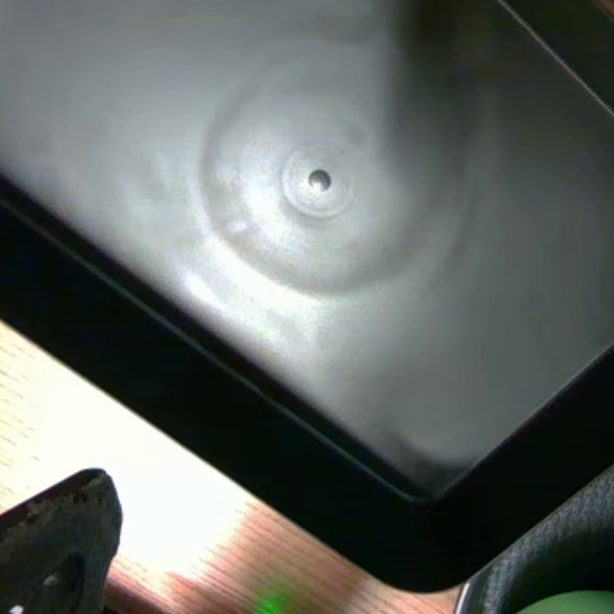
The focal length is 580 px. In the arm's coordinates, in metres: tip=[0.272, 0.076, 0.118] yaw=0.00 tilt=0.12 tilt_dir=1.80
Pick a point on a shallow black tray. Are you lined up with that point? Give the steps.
Shallow black tray: at (419, 541)
Spot straight below the gripper: (398, 267)
Error right in the image: about 0.011 m
Error up in the image: about -0.111 m
Image right, in the arm's axes = (cos(yaw), sin(yaw)) = (cos(0.00), sin(0.00)) = (1.000, 0.000)
Image up, in the arm's axes = (-sin(yaw), cos(yaw)) = (0.000, 1.000)
Move = error right * image right + error up * image up = 0.011 * (1.000, 0.000) + (-0.111) * (0.000, 1.000) = (0.011, -0.111) m
Goal = tip + move = (0.272, 0.076) + (0.011, -0.111) = (0.283, -0.035) m
Length of the move = sqrt(0.011^2 + (-0.111)^2) = 0.112 m
Lined up (within 0.02 m)? 0.112 >= 0.02, so no
